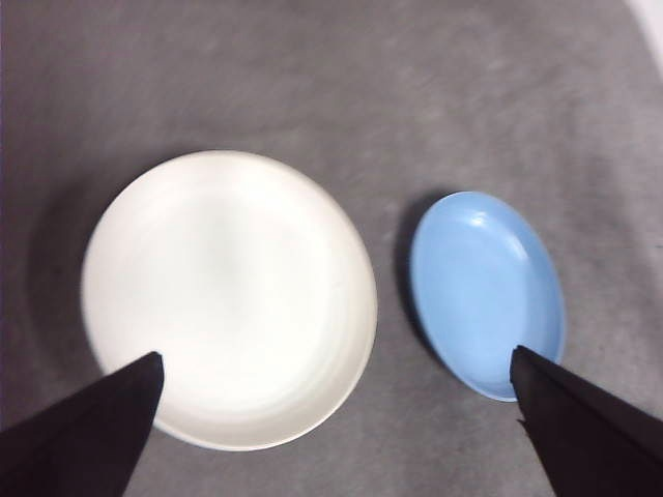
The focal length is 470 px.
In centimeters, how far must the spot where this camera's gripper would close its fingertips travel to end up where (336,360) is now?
23.8

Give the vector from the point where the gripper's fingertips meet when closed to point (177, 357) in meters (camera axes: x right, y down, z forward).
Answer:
(-0.106, 0.041, 0.183)

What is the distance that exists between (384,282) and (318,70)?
0.210 meters

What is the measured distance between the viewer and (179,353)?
0.307 meters

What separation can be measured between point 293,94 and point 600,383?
45.8cm

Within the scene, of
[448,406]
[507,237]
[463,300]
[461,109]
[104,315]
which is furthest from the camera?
[461,109]

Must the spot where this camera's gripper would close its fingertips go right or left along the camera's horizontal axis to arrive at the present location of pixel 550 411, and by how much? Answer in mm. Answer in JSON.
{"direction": "right", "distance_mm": 44}

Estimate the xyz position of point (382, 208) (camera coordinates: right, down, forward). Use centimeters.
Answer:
(4.0, -3.8, 43.6)

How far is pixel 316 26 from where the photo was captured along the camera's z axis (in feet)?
1.524

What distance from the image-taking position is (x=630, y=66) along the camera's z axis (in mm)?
855

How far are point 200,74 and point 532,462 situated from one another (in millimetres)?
454

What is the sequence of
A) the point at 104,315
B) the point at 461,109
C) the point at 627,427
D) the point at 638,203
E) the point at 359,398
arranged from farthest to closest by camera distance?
the point at 638,203, the point at 461,109, the point at 359,398, the point at 104,315, the point at 627,427

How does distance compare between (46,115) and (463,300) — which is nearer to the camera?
(46,115)

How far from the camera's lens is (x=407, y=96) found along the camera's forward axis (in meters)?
0.504

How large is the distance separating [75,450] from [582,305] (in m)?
0.580

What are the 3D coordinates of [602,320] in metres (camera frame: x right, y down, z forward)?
(0.318, 0.086, 0.571)

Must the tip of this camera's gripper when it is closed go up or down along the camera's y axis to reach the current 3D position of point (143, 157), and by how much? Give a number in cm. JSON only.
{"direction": "up", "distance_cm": 9.4}

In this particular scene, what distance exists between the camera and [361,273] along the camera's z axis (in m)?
0.395

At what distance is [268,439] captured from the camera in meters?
0.296

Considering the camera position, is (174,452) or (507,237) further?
(507,237)

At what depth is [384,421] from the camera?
0.372 m

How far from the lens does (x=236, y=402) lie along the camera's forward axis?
12.43 inches

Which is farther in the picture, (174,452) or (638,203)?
(638,203)

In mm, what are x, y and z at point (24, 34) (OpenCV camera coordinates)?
(-211, -144, 314)

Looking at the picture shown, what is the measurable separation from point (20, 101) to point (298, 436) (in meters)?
0.278

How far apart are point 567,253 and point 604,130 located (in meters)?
0.267

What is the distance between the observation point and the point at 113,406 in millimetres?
99
